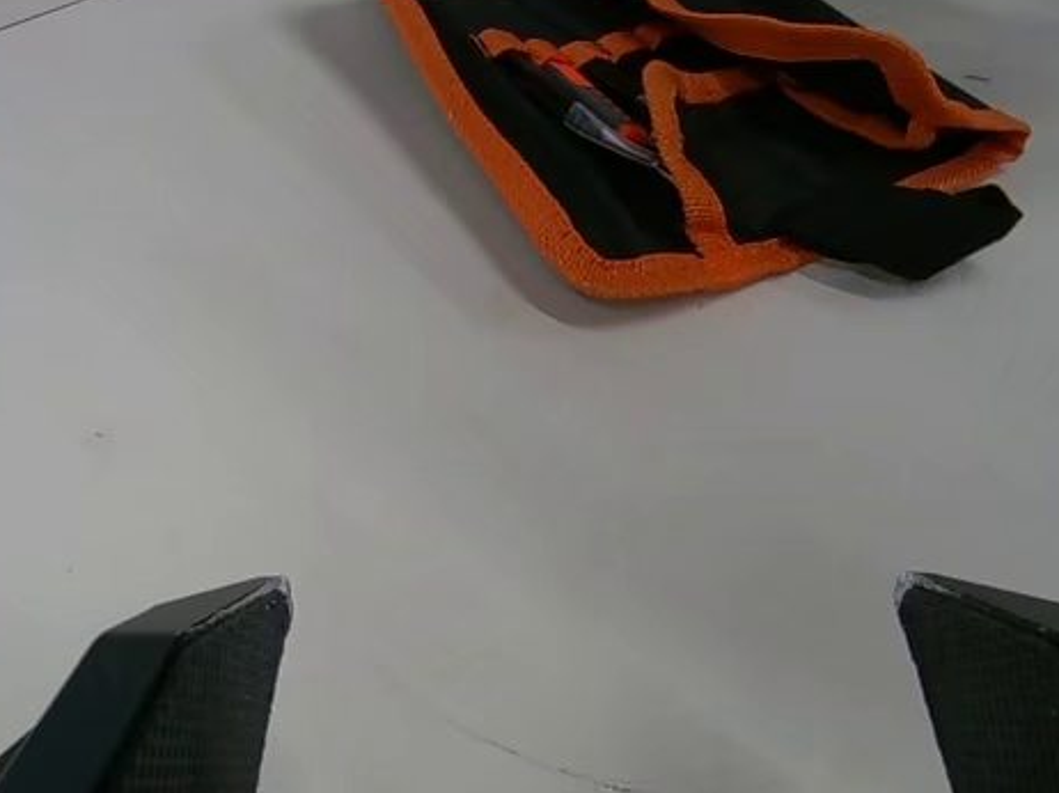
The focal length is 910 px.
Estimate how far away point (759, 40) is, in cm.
23.3
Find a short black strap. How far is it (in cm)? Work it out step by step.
Location: (911, 232)
Opposite edges: (780, 230), (1004, 234)
Size in the image = √((1004 − 780)² + (234 − 230)²) = 224 px
Physical size ≈ 5.1 cm
Depth = focal length × physical size / size in the image = 910 × 5.1 / 224 = 20.7 cm
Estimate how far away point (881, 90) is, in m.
0.234
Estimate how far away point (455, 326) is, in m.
0.205
